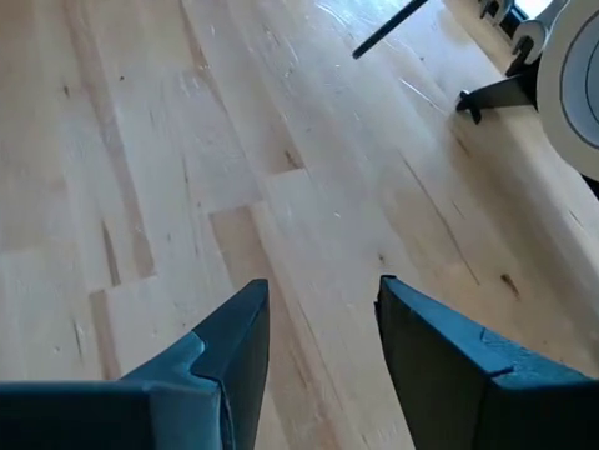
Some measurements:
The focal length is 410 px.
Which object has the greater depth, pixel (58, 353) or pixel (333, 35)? Pixel (333, 35) is farther.
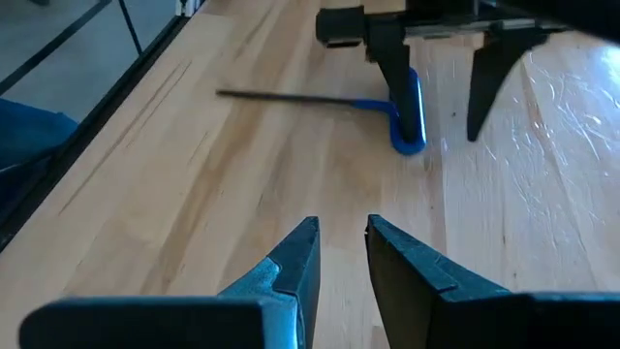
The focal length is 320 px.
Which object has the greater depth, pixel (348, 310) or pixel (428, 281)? Pixel (348, 310) is farther.
